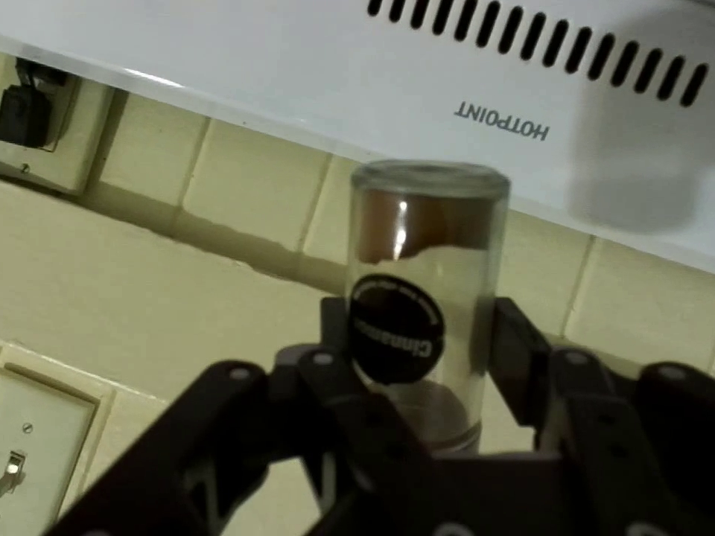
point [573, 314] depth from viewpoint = 33.0 centimetres
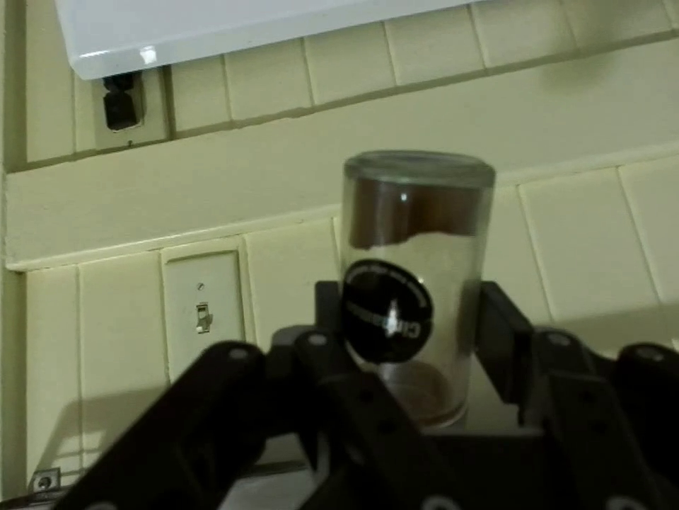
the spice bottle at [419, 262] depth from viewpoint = 13.8 centimetres
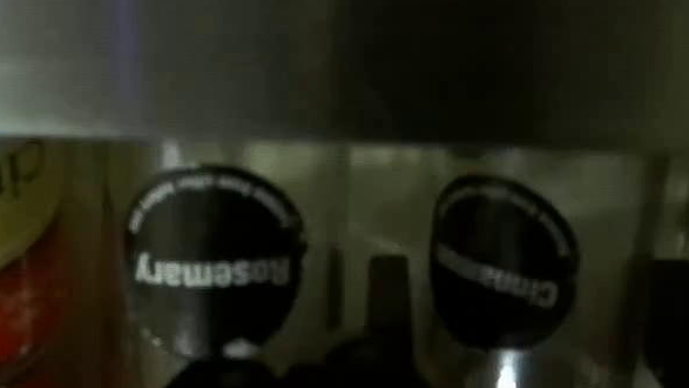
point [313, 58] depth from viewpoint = 9.3 centimetres
